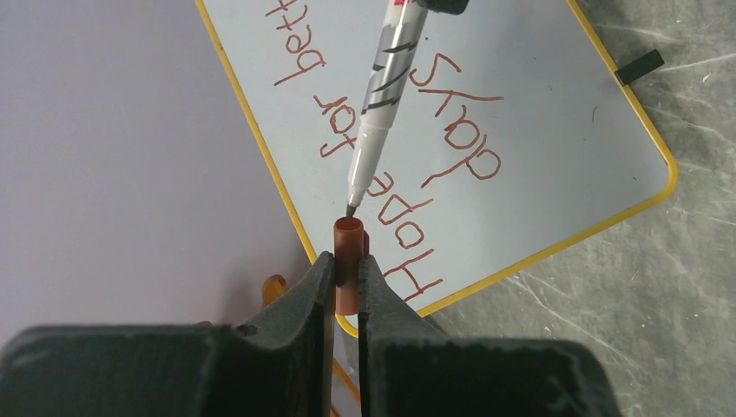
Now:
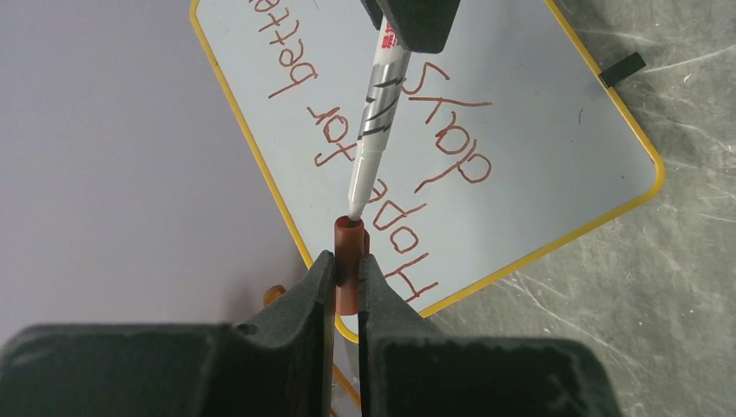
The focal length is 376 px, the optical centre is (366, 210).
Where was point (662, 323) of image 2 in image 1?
[665, 326]
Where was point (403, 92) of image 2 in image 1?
[412, 83]
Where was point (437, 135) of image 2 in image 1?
[447, 128]
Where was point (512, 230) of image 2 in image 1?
[520, 229]
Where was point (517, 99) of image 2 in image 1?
[530, 94]
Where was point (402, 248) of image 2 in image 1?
[407, 244]
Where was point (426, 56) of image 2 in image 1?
[438, 45]
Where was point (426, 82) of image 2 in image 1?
[437, 73]
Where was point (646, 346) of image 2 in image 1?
[647, 348]
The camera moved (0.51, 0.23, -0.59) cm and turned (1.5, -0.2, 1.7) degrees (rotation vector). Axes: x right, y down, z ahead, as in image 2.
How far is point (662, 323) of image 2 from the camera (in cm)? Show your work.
Same point in image 1: (665, 326)
Lens distortion: small
Corrected for the turn = (665, 326) rotated by (-1.5, 0.2, -1.7) degrees = (673, 328)
Parallax in x = 673 − 662 = 11 px
Pixels from centre = 673 − 366 = 307 px
Depth = (focal length × move right − pixels from centre × move ahead) / parallax = (376 × 0.51 − 307 × (-0.59)) / 11 = (191.76 − (-181.13)) / 11 = 372.89 / 11 = 33.9 cm
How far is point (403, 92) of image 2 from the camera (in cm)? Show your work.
Same point in image 1: (412, 83)
Lens distortion: small
Corrected for the turn = (412, 83) rotated by (-1.5, 0.2, -1.7) degrees = (409, 93)
Parallax in x = 409 − 403 = 6 px, too small to triangulate
Estimated depth ≈ 31.1 cm
